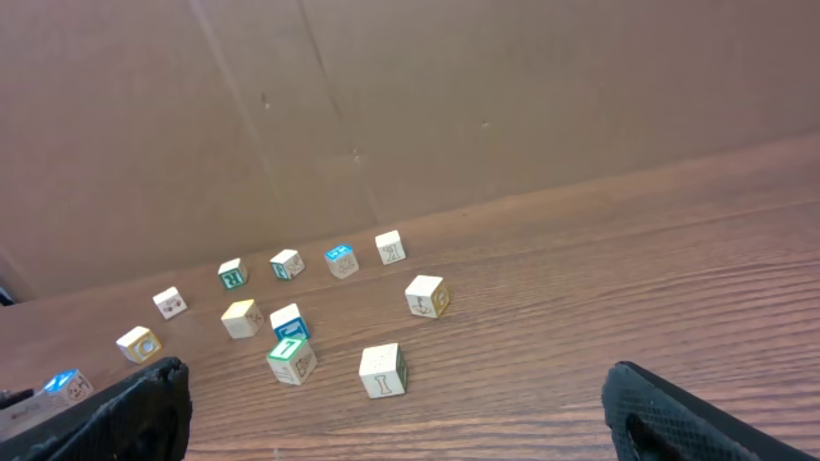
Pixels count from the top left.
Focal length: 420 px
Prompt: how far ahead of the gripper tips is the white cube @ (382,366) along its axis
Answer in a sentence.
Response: The white cube @ (382,366) lies ahead of the gripper tips, along the gripper axis, by 182 millimeters.

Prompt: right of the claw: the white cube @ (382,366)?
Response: no

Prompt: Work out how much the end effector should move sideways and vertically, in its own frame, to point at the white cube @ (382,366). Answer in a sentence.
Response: The in-plane displacement from the gripper axis to the white cube @ (382,366) amounts to 20 millimeters to the left and 164 millimeters down.

